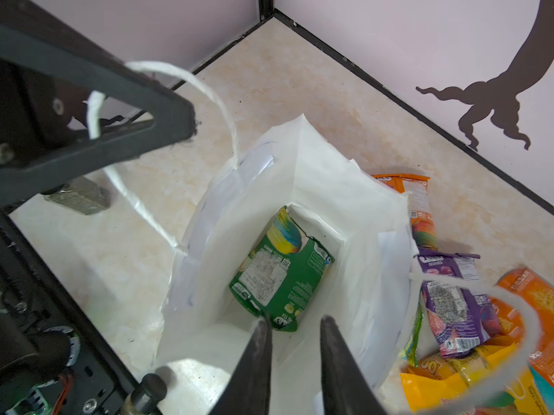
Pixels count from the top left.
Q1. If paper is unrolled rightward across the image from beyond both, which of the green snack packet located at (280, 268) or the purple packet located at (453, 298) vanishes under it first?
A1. the green snack packet

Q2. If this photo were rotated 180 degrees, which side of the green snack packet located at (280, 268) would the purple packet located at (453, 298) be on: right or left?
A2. left

